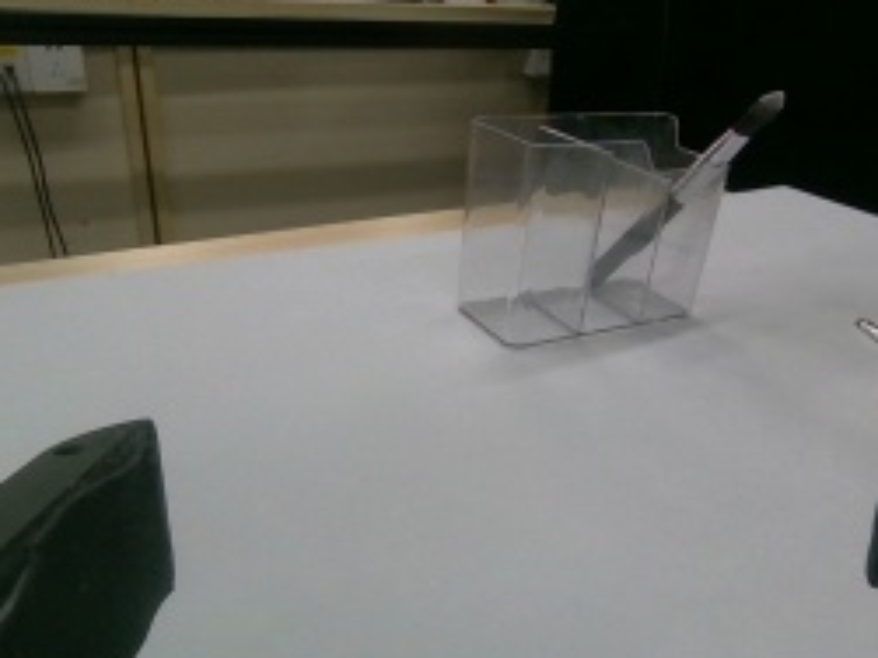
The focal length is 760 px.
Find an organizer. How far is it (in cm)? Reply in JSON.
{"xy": [585, 239], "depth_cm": 36.5}
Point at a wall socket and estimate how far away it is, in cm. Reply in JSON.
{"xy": [43, 64], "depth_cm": 125.9}
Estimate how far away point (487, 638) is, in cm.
22.0
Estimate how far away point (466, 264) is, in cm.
39.8
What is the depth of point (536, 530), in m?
0.263
